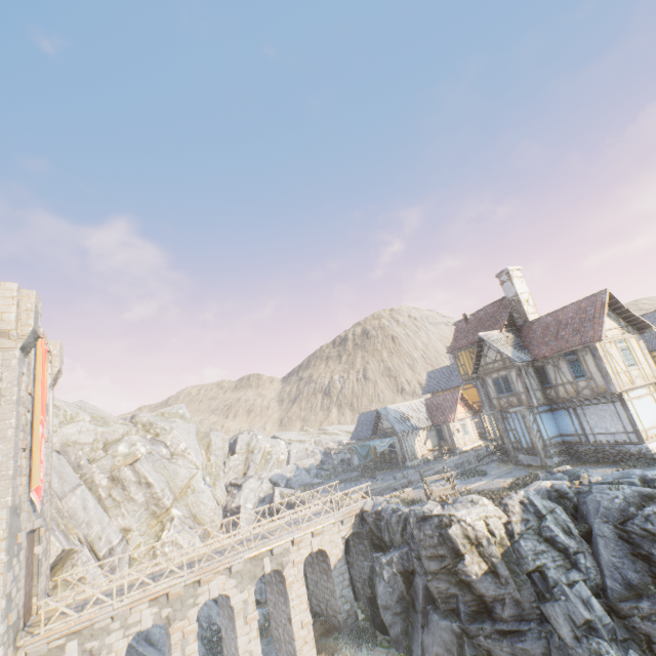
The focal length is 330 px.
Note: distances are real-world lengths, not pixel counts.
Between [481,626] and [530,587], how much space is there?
2.89 metres

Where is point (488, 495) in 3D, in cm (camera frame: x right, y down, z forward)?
(895, 935, 1830)

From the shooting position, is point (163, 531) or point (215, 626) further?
point (163, 531)

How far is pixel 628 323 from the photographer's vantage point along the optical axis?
21.1 m

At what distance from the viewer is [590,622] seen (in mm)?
13023

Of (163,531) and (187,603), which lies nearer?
(187,603)

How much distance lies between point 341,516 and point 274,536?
15.7ft

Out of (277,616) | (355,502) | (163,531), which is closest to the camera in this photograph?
(277,616)

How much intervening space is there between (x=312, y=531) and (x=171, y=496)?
719 inches

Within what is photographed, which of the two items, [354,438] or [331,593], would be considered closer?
[331,593]

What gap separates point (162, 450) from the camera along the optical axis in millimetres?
34406

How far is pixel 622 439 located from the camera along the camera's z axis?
761 inches

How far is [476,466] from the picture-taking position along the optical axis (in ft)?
87.7

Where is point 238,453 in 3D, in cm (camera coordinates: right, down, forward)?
(-1132, 1585, 4141)

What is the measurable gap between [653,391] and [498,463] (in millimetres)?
11256

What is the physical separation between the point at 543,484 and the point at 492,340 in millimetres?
10633

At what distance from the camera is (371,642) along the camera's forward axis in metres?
18.6

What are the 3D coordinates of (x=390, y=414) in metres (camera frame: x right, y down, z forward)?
(6.96, 9.72, 36.81)

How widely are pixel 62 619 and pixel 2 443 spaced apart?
28.5ft

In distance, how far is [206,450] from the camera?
40375 millimetres

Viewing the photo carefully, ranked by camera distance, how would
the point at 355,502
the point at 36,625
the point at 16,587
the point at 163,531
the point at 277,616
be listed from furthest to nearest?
the point at 163,531
the point at 355,502
the point at 277,616
the point at 36,625
the point at 16,587

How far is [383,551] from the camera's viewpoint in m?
21.0

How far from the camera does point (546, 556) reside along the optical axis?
14.5 m
